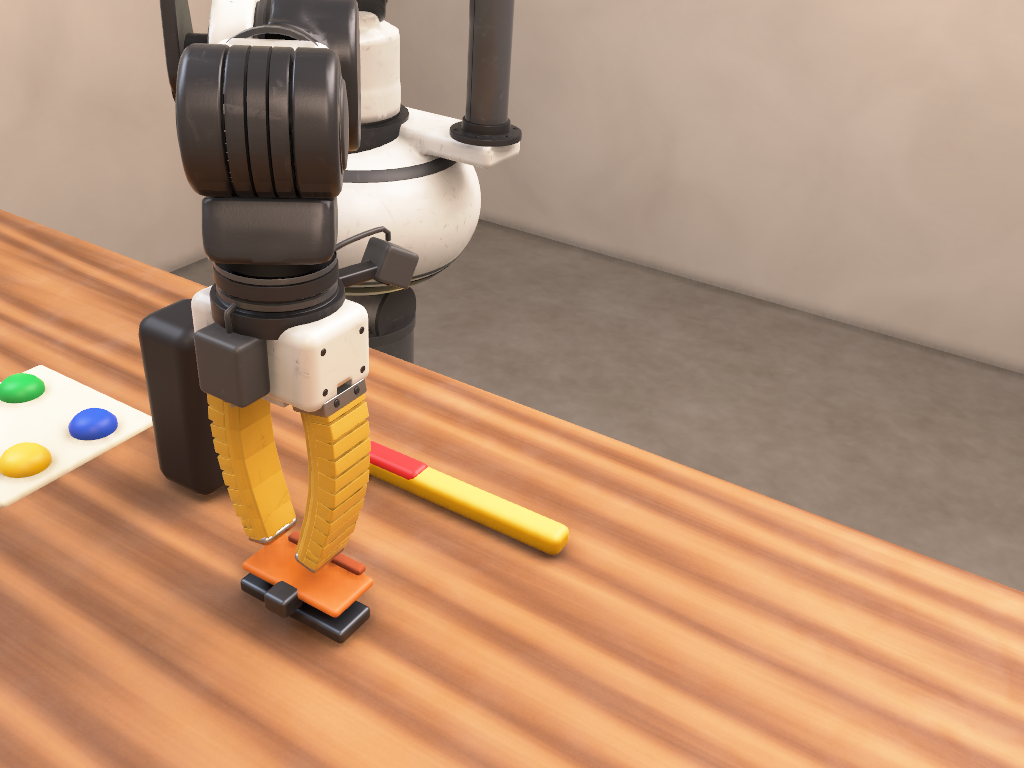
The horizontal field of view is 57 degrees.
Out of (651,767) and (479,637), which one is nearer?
(651,767)

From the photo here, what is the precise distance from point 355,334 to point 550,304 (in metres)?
2.18

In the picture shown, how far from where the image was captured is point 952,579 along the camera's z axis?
0.66 meters

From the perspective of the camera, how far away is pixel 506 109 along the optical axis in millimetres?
1143

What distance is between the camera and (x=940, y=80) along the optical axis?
2298 millimetres

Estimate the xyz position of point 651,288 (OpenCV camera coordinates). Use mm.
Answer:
(413, -283, 2797)

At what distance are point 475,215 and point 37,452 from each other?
0.70 meters

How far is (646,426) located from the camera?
2.15 m

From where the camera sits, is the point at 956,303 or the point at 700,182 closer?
the point at 956,303

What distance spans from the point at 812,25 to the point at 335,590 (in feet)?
7.43

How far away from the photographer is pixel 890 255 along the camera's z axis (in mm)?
2534

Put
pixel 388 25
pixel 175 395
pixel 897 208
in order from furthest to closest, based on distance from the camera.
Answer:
1. pixel 897 208
2. pixel 388 25
3. pixel 175 395

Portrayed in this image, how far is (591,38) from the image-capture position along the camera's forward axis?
271.8cm

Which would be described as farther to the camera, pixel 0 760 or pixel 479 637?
pixel 479 637

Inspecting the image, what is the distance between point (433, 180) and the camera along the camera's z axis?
118.4 cm

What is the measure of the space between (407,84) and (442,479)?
2.66 m

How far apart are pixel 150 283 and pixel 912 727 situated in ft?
2.65

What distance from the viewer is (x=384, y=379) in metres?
0.85

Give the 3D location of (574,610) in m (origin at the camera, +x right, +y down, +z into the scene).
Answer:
(0.041, 0.148, 0.615)

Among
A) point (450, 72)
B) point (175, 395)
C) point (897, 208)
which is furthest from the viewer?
point (450, 72)

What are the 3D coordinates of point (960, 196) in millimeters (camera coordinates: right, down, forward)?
(1132, -473, 2383)

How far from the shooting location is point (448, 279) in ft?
9.06

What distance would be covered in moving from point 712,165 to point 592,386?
0.83 meters
